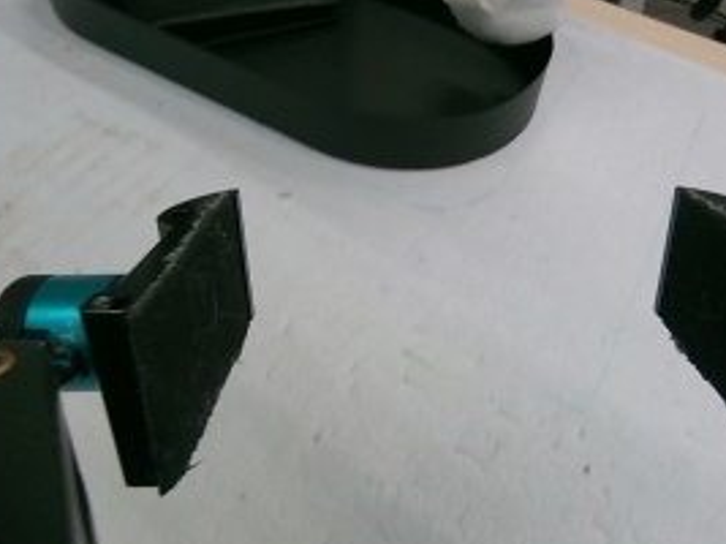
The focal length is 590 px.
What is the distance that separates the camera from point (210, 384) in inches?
3.77

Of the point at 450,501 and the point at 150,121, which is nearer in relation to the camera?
the point at 450,501

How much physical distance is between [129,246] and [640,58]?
297 mm

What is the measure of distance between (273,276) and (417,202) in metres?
0.07

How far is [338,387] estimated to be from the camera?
7.96 inches

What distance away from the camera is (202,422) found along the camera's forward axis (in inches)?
3.62

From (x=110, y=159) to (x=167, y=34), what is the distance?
6.5 centimetres

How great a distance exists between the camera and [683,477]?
7.30 inches

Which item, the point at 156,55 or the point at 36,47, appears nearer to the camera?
the point at 156,55

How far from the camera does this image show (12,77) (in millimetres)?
297

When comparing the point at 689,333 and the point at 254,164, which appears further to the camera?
the point at 254,164

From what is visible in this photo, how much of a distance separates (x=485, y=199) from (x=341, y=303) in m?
0.08

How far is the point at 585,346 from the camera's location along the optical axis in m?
0.21

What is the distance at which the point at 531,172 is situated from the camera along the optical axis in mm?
270

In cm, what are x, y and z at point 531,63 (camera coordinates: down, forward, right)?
(-11.0, 30.5, 9.0)

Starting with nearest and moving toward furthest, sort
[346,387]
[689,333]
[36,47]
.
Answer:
[689,333] → [346,387] → [36,47]

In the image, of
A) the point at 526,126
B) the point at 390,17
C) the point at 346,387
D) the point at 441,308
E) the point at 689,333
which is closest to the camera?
the point at 689,333

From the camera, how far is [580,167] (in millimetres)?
274

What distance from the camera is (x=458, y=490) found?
0.18m

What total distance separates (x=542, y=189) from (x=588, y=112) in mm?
69

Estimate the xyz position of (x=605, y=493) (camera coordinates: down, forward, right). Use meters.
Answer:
(0.070, 0.182, 0.076)

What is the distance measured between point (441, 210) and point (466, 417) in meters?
0.09

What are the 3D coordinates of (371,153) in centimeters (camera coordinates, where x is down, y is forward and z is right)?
(-5.3, 26.2, 0.4)
